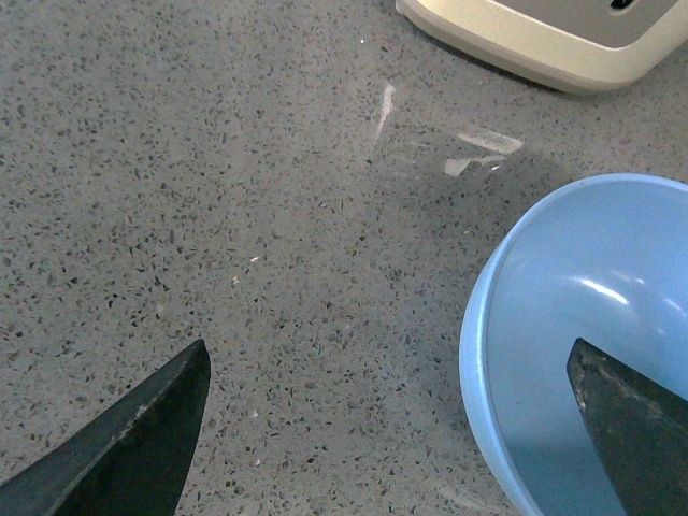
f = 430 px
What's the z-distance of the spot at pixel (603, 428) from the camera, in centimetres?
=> 8.8 centimetres
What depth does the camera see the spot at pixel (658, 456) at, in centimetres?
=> 7.5 centimetres
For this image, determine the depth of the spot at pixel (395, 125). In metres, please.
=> 0.207 metres
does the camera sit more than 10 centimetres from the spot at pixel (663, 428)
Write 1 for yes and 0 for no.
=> 0
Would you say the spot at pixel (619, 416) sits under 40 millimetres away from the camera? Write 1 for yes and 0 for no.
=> 0
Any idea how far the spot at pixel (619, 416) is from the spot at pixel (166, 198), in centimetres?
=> 16.6 centimetres
